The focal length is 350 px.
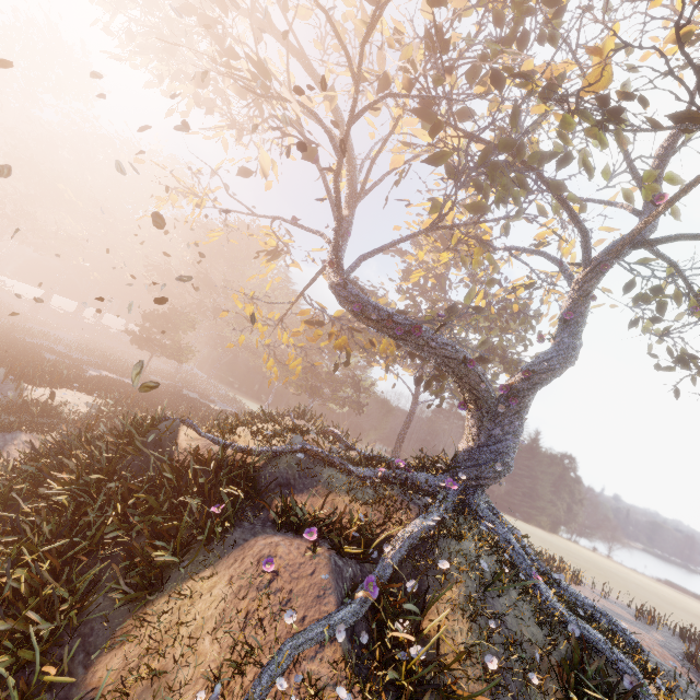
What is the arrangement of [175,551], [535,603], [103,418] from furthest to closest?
[103,418], [535,603], [175,551]

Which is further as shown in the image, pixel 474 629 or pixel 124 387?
pixel 124 387

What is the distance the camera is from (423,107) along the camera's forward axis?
12484mm

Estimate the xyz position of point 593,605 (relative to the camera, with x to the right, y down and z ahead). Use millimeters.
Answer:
(6980, 7325, 10039)

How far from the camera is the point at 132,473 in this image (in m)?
9.20

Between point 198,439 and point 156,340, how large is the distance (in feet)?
99.6

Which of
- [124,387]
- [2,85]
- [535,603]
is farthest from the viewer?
[2,85]

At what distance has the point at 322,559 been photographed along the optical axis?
293 inches

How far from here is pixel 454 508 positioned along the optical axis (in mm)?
11180

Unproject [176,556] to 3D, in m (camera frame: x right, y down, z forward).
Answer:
(-3.71, 4.41, 7.48)

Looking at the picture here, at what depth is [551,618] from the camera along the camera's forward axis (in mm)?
8297

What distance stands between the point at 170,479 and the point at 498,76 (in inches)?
568

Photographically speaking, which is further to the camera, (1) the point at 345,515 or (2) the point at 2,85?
(2) the point at 2,85

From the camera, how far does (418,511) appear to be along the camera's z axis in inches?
404

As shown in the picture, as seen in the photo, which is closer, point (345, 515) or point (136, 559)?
point (136, 559)

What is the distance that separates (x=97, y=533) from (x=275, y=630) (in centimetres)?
471

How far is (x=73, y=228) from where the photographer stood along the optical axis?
62.9 metres

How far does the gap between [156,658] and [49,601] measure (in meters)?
2.45

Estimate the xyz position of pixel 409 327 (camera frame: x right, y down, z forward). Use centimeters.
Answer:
(214, -80, 1256)

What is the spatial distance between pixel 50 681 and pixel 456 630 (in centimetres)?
690

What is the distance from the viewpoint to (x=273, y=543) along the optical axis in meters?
7.48

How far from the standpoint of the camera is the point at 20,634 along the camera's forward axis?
19.1ft

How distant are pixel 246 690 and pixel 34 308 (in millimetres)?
74423
